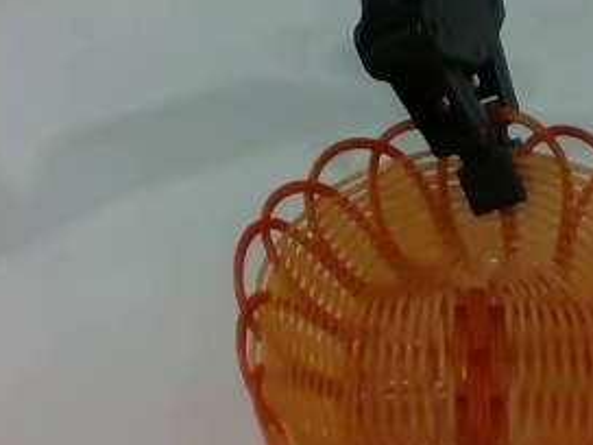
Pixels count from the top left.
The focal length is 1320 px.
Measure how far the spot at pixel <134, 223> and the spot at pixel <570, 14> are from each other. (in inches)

Around 10.3 in.

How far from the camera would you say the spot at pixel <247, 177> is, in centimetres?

Around 54.1 cm.

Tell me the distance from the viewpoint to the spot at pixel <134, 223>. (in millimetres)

Around 519 mm.

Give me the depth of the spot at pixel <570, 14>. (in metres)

Around 0.651 m.

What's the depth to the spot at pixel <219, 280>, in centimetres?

Around 48.4 cm.

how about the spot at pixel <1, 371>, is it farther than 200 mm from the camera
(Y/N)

Y.

